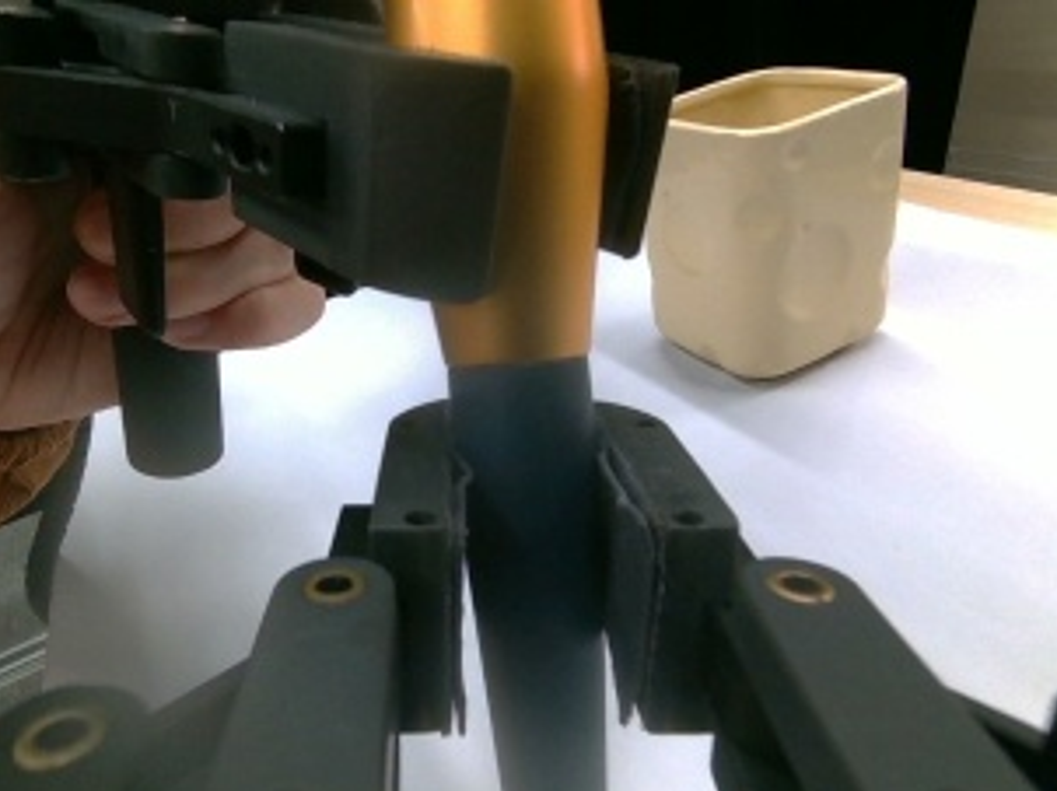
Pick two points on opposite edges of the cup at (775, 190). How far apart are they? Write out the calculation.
Actual size ≈ 13.6 cm
Opposite edges: (754, 377), (789, 68)
Size in the image = √((789 − 754)² + (377 − 68)²) = 311 px
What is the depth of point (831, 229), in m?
0.29
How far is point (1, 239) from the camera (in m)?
0.17
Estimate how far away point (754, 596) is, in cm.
6.5
